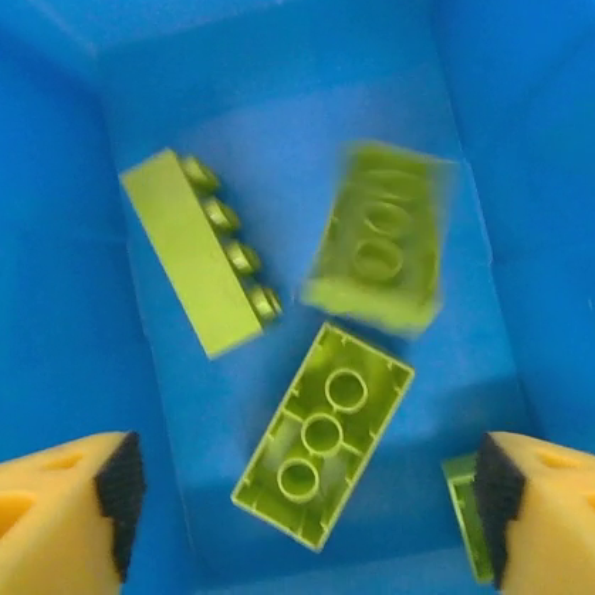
Question: Destination is the blue bin at (567, 54). Moving the lime green lego at (347, 389) there: closer to the camera or farther from the camera?
Answer: Closer

Question: If the lime green lego at (347, 389) stays put, which way does the blue bin at (567, 54) go to reach it, right or left?
Answer: Left

Question: Which vertical direction in the image takes the gripper toward the blue bin at (567, 54), down or up?
Answer: Up

Question: The lime green lego at (347, 389) remains still. In the picture, must the blue bin at (567, 54) travel down or up to get to it?
Answer: Down

